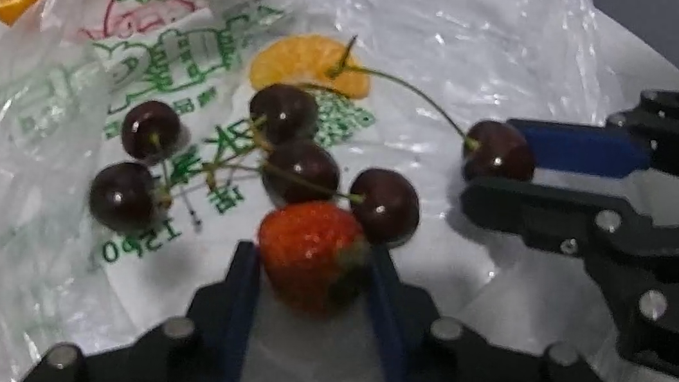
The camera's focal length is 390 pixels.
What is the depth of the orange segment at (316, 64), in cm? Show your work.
Actual size: about 5.4 cm
Opposite edges: (252, 58), (362, 69)
Size in pixels = sqrt((362 - 252)^2 + (69 - 58)^2) = 111 px
Depth = focal length * actual size / size in pixels = 390 * 5.4 / 111 = 19.0 cm
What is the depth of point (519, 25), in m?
0.17
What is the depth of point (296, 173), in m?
0.13
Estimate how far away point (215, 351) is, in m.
0.07
